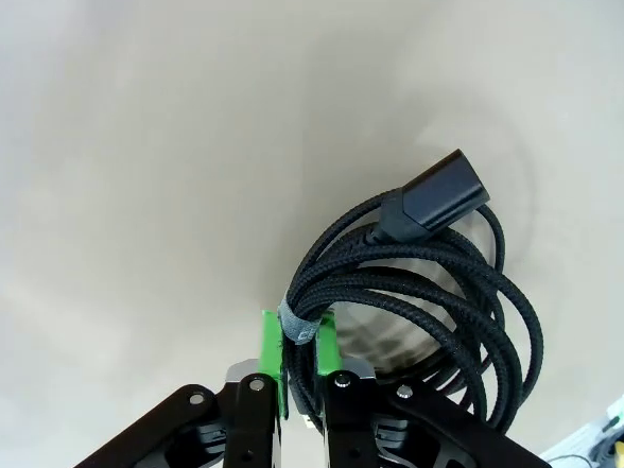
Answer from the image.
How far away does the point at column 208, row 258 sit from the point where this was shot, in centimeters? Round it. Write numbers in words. fifteen centimetres
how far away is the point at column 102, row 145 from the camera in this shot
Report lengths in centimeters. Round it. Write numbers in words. thirteen centimetres
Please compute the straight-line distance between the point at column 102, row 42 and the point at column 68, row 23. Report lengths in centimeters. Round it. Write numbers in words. two centimetres
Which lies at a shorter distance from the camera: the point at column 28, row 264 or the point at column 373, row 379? the point at column 373, row 379
